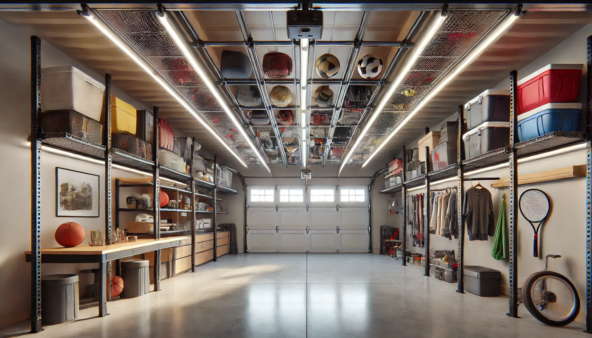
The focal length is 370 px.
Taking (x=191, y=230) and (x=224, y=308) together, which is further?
(x=191, y=230)

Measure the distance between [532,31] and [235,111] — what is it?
15.6ft

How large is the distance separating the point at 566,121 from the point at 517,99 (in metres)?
0.84

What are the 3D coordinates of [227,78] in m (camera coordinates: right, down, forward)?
(-1.02, -1.36, 5.62)

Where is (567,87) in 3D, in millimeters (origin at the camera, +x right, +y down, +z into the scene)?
(3157, -945, 4310)

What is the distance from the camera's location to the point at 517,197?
480cm

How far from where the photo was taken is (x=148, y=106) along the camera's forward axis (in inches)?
302

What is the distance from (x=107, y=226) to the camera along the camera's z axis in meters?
5.70

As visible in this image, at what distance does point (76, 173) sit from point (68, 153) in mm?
378

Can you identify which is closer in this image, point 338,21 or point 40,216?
point 40,216

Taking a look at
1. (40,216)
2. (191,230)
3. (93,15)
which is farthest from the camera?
(191,230)

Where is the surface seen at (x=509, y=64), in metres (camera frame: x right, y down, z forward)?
(3.17, -1.56, 5.52)

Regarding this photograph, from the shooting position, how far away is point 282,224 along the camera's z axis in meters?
14.3

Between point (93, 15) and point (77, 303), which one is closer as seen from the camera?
point (93, 15)

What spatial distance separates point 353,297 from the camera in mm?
5971

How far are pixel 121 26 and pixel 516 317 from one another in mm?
5701

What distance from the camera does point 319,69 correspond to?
17.3ft

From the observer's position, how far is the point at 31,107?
4.61 meters

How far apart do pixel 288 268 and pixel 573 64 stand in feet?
23.6

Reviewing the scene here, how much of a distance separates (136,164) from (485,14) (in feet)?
19.3

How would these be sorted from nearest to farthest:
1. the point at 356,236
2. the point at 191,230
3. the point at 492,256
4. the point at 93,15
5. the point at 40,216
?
the point at 93,15
the point at 40,216
the point at 492,256
the point at 191,230
the point at 356,236

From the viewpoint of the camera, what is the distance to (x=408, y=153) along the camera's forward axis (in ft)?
35.2

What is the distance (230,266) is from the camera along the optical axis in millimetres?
10162
